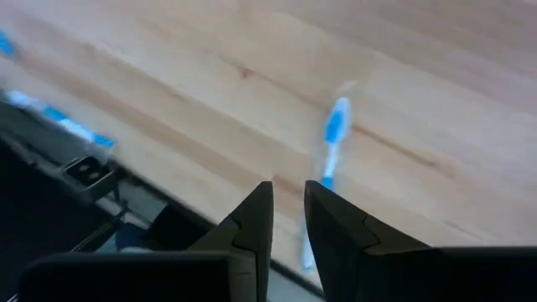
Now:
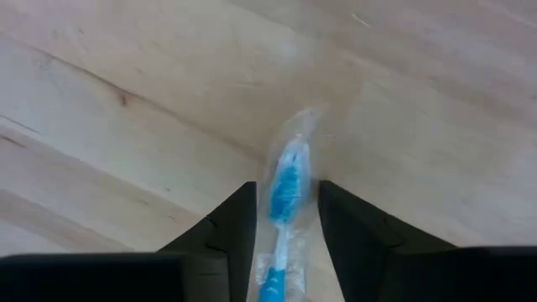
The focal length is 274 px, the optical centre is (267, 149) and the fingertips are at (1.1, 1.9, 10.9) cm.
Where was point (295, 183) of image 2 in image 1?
[341, 124]
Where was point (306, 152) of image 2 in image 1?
[348, 104]
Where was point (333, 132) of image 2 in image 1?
[363, 93]
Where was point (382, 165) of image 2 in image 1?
[391, 112]
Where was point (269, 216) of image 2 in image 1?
[324, 139]
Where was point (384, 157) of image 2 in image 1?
[392, 107]
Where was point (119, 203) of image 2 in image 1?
[234, 135]
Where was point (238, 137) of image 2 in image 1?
[308, 95]
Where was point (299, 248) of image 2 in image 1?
[341, 158]
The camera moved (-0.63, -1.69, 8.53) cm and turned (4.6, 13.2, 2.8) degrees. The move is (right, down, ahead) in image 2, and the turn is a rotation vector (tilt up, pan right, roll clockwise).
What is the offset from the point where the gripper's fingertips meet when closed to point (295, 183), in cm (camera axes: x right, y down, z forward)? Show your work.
In image 1: (341, 124)
Lens distortion: small
With the camera's turn undone = (341, 124) rotated by (-4.6, -13.2, -2.8) degrees = (275, 145)
Disparity in y = 145 - 183 = -38 px
Pixels from centre = 145 - 149 = -4 px
Depth = (focal length * move down - pixels from centre * move ahead) / disparity = (274 * (-1.69) - (-4) * 8.53) / (-38) = (-463.06 - (-34.12)) / (-38) = -428.94 / (-38) = 11.3 cm
Right of the camera = (x - centre x) * depth / focal length = (295 - 267) * 11.3 / 274 = 1.2 cm
Down from the camera = (y - centre y) * depth / focal length = (183 - 149) * 11.3 / 274 = 1.4 cm
From the fingertips = (right, down, depth) - fingertips = (1.2, 1.4, 11.3) - (1.1, 1.9, 10.9) = (0.1, -0.5, 0.4) cm
Between the fingers? maybe
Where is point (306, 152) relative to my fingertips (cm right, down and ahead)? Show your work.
In image 1: (348, 104)
Lens distortion: small
With the camera's turn undone = (348, 104) rotated by (-4.6, -13.2, -2.8) degrees = (281, 126)
Disparity in y = 126 - 152 = -26 px
Pixels from centre = 126 - 149 = -23 px
Depth = (focal length * move down - pixels from centre * move ahead) / disparity = (274 * (-1.69) - (-23) * 8.53) / (-26) = (-463.06 - (-196.19)) / (-26) = -266.87 / (-26) = 10.3 cm
Right of the camera = (x - centre x) * depth / focal length = (306 - 267) * 10.3 / 274 = 1.5 cm
Down from the camera = (y - centre y) * depth / focal length = (152 - 149) * 10.3 / 274 = 0.1 cm
From the fingertips = (right, down, depth) - fingertips = (1.5, 0.1, 10.3) - (1.1, 1.9, 10.9) = (0.4, -1.8, -0.6) cm
Between the fingers? no
